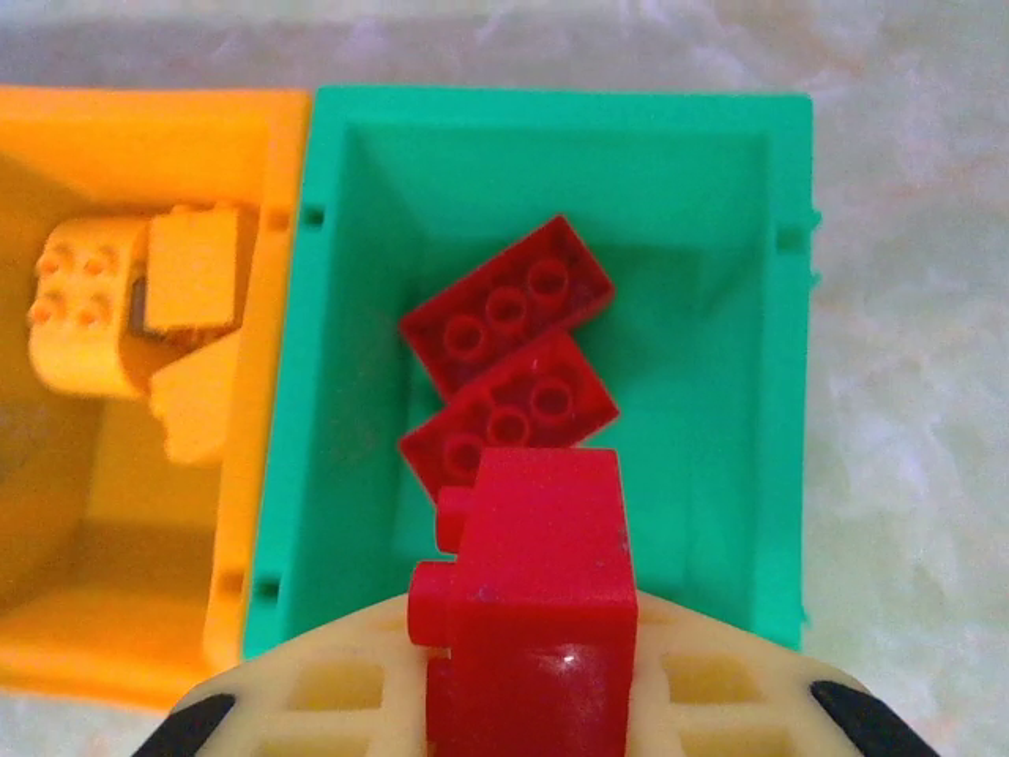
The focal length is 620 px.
In normalised coordinates running from -1 at the right edge to +1 at the left edge, is the green container at (685, 188)'s horizontal coordinate negative or positive? -> Negative
If the robot was trying to centre the green container at (685, 188), did its aim overshoot to the right? -> No
